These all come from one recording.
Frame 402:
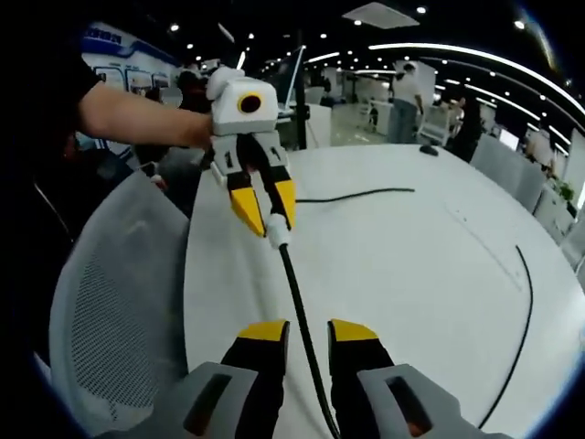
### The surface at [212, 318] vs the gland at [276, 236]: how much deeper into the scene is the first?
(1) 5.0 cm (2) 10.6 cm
1

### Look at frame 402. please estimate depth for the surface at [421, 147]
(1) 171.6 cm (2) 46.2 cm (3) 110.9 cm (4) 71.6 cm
4

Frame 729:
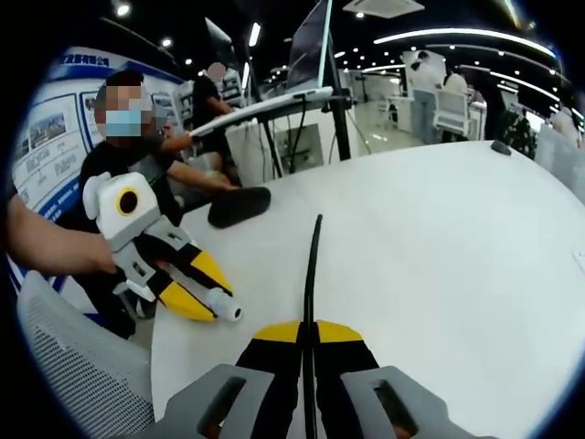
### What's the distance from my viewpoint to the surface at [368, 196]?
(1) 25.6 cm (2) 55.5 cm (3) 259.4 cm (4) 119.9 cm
1

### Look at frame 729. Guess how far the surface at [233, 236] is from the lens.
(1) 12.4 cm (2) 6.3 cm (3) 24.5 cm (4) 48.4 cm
3

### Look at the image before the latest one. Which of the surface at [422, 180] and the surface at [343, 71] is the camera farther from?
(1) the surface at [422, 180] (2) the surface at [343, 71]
2

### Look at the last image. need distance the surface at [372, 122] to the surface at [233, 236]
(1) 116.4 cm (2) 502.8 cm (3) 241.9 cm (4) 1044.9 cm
2

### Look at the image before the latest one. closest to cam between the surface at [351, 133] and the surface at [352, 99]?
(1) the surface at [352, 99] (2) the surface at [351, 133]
2

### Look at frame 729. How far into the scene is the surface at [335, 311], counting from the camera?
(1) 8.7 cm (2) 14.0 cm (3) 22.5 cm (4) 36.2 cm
2

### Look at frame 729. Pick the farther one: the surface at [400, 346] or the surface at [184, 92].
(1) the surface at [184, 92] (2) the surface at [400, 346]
1

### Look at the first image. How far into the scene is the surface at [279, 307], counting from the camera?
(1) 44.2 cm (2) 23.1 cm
2

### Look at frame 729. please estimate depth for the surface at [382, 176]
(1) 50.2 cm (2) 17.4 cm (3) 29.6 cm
3

